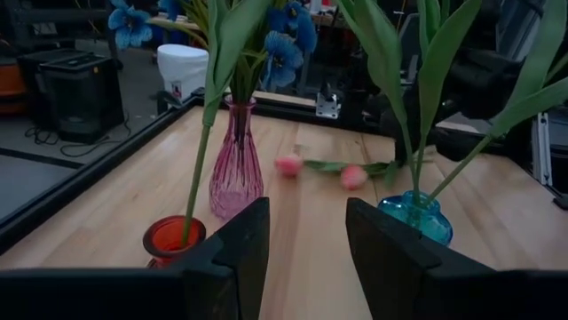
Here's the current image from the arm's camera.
To separate the vase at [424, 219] from the gripper, is it good advice to move the vase toward the camera image's left? no
In which direction, left or right, would the vase travel across the frame if it were brought toward the middle? left
